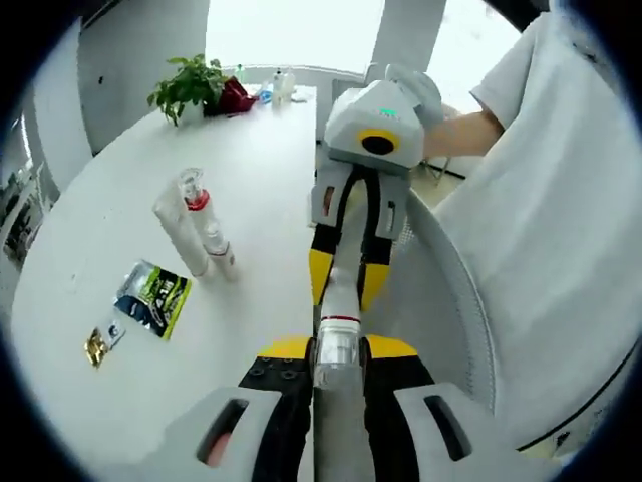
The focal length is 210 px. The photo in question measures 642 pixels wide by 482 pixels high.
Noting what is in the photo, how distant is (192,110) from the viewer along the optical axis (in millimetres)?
689

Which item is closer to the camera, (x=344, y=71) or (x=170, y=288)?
(x=170, y=288)

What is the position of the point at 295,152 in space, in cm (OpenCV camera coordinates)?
(-9.7, -28.8, 64.5)

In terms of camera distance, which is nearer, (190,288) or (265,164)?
(190,288)

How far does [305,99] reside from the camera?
1.122 meters

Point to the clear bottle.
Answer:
[340, 319]

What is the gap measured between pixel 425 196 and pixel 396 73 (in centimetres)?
223.7

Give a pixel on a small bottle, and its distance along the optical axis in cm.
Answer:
[223, 256], 27.5 cm

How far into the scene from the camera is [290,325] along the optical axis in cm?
30.8

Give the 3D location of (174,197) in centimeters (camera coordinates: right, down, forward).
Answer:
(-18.1, -5.2, 20.3)

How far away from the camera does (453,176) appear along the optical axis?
2.633 meters

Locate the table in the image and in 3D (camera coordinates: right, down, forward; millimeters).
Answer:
(252,161), at (-216, -236, 573)

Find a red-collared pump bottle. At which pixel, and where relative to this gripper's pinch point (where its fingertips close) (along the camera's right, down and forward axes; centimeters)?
(197, 206), offset (-18.1, -10.0, 13.8)

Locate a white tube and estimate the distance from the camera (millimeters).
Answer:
[177,233], 216 millimeters

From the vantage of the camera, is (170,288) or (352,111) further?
(170,288)

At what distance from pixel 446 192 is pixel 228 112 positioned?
2.429m

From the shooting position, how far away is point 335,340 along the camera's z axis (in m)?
0.115

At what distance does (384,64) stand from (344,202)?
7.663 ft

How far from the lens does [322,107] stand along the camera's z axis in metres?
2.000

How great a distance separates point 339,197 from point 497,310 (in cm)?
18.2

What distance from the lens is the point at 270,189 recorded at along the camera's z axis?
502 millimetres

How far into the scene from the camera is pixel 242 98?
0.802 m
